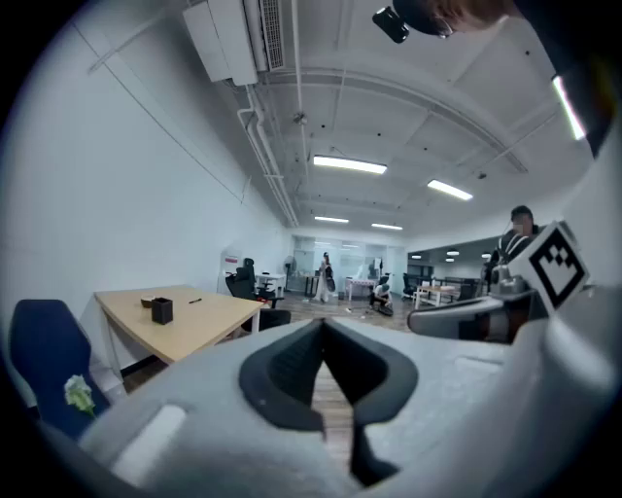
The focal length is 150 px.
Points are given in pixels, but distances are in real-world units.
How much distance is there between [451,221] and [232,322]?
20.201 feet

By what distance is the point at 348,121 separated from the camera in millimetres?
2076

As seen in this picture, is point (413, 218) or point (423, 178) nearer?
point (423, 178)

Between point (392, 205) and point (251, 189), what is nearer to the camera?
point (251, 189)

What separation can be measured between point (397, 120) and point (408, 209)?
392.1 centimetres

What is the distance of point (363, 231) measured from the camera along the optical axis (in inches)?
211.75

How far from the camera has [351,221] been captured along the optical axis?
5405 mm

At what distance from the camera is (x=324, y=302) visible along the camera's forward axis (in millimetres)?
4298

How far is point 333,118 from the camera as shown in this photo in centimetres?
205.2

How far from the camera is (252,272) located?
9.377ft

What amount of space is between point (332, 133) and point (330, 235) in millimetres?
3447

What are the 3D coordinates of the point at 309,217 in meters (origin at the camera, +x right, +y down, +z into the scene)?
(-0.270, -1.147, 5.443)

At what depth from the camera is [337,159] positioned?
6.683 feet

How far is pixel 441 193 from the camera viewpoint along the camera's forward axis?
3515mm

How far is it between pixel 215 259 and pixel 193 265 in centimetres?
41.8

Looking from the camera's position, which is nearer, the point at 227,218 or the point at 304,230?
the point at 227,218

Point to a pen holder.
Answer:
(162,309)

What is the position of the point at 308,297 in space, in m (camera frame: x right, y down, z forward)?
(-0.272, 1.646, 4.754)
